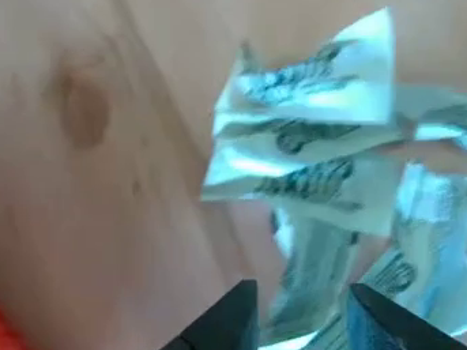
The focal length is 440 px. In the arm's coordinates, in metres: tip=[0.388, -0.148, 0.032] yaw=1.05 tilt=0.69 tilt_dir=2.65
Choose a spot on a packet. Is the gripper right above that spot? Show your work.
Packet: at (309, 275)
Going straight down, the gripper lands at: (306, 317)
Offset right in the picture ≈ 0.002 m
Offset up in the picture ≈ 0.013 m
Picture right, in the arm's axes = (cos(yaw), sin(yaw)) = (cos(1.05), sin(1.05)) = (0.498, 0.867)
Picture up, in the arm's axes = (-sin(yaw), cos(yaw)) = (-0.867, 0.498)
Move = offset right * picture right + offset up * picture up = 0.002 * (0.498, 0.867) + 0.013 * (-0.867, 0.498) = (-0.010, 0.008) m
Target = tip + move = (0.388, -0.148) + (-0.010, 0.008) = (0.378, -0.140) m
Length of the move = sqrt((-0.010)^2 + 0.008^2) = 0.013 m
Lined up (within 0.02 m)? 0.013 < 0.02, so yes
